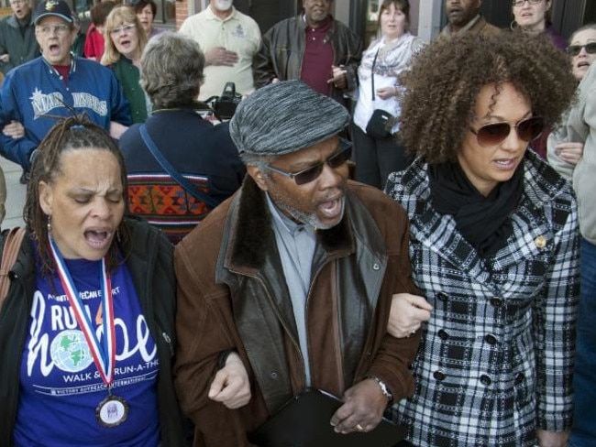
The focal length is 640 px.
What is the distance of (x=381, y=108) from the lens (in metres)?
5.39

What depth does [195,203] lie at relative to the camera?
3.09 m

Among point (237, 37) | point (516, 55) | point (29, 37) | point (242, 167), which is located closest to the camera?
point (516, 55)

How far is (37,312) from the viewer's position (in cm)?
197

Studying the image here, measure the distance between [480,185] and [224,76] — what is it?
14.3 ft

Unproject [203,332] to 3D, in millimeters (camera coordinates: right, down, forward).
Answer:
(-291, 336, 1956)

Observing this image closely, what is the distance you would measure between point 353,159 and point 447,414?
3.99 meters

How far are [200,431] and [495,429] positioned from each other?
3.13ft

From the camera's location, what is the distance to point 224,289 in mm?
1898

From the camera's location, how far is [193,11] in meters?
10.4

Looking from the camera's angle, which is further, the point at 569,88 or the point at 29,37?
the point at 29,37

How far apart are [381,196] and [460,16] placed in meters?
3.51

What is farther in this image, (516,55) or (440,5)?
(440,5)

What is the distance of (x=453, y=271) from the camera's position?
2.02m

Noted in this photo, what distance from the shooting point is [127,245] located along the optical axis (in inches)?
83.8

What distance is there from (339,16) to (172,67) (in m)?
5.63

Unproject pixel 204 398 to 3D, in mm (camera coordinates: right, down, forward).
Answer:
(-287, 541, 1964)

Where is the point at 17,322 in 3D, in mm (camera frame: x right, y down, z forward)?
(-843, 299, 1917)

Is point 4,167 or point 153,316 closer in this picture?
point 153,316

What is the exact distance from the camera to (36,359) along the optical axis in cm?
193

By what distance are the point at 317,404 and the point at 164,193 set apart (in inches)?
59.1

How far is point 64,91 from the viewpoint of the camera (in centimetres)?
414

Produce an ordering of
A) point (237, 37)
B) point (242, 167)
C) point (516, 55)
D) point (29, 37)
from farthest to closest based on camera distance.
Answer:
point (29, 37), point (237, 37), point (242, 167), point (516, 55)
